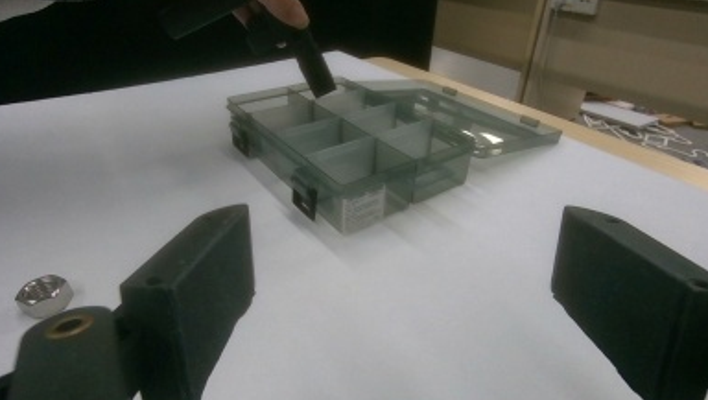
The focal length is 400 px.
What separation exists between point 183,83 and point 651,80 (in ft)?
4.93

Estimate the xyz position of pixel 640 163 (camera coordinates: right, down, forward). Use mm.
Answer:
(295, -38, 400)

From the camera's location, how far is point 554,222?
292mm

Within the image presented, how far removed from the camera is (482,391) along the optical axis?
185 millimetres

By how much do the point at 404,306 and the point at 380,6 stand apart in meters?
1.04

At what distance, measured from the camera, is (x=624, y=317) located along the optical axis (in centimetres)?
7.9

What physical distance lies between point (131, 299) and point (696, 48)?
1.66m

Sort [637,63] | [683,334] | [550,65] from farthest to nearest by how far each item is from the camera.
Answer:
[550,65] → [637,63] → [683,334]

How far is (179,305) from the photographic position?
0.06 metres

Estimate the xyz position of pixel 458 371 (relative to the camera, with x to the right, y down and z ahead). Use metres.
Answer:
(0.051, 0.084, 0.194)

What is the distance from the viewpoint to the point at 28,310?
215 millimetres

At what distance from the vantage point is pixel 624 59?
136.9 centimetres

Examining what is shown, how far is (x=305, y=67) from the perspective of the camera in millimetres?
354

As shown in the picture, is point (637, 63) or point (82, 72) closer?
point (82, 72)

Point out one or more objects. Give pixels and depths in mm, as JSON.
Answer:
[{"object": "nut", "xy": [43, 292], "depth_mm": 220}, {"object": "box", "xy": [364, 203], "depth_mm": 268}]

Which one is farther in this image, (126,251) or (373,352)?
(126,251)

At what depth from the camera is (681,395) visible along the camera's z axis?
0.07 m

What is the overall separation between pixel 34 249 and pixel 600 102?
8.484ft
